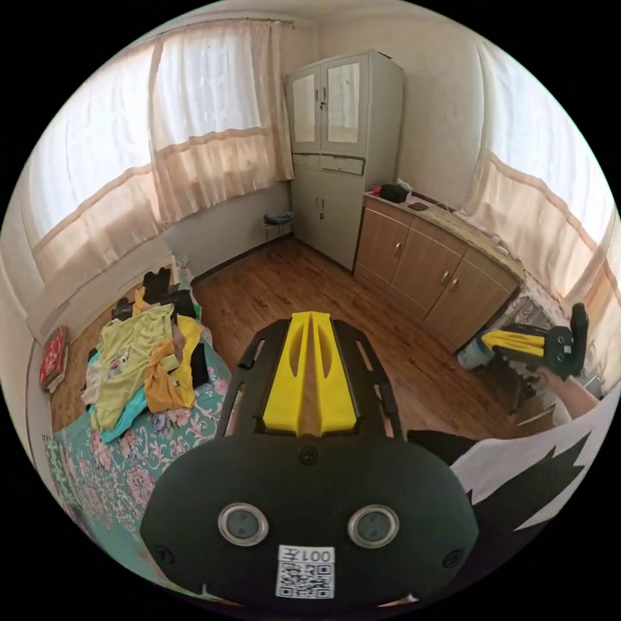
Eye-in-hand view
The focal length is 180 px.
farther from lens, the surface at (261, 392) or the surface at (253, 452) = surface at (261, 392)
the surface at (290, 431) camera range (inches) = 2.4
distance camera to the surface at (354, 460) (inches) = 1.8
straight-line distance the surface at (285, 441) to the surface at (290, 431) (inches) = 0.4
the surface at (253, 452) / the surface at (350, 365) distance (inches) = 2.2
